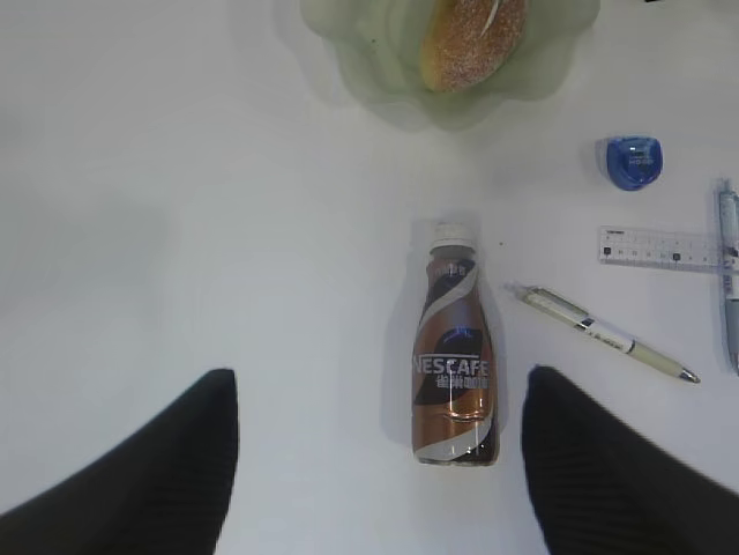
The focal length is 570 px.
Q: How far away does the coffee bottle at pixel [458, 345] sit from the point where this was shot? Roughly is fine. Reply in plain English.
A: The depth is 374 mm.
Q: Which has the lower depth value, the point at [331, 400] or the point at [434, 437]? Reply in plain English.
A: The point at [434, 437] is nearer the lens.
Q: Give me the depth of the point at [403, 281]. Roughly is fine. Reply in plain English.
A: 438 mm from the camera.
